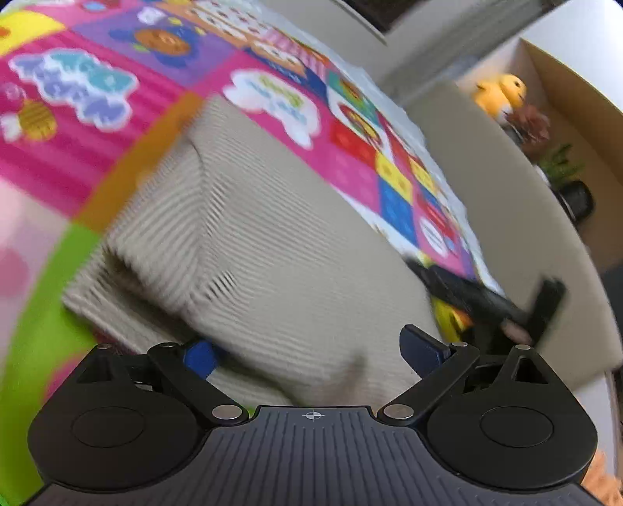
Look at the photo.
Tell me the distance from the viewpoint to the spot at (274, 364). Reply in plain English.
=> The z-distance from the camera to the spot at (274, 364) is 12.0 centimetres.
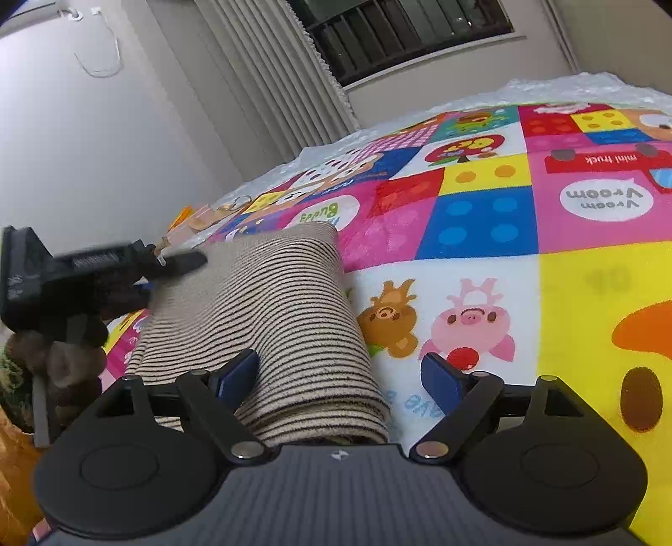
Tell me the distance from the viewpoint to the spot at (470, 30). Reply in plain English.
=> The z-distance from the camera to the spot at (470, 30) is 136.5 centimetres.
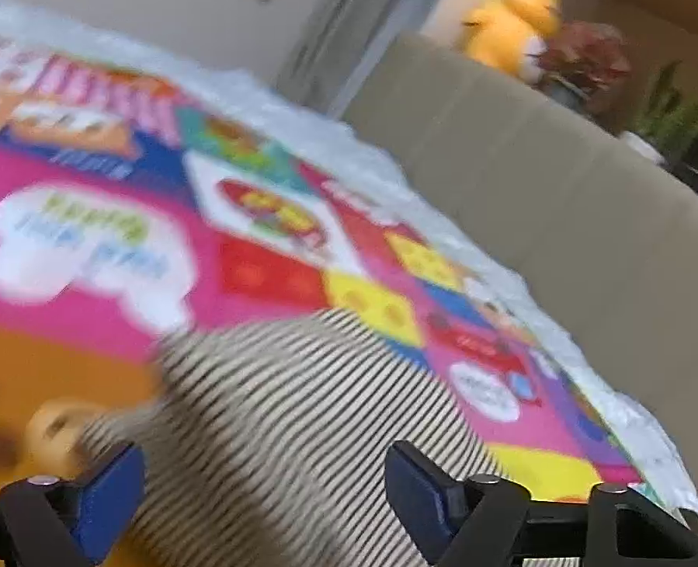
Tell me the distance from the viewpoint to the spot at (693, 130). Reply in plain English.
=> The z-distance from the camera to the spot at (693, 130) is 118.8 centimetres.
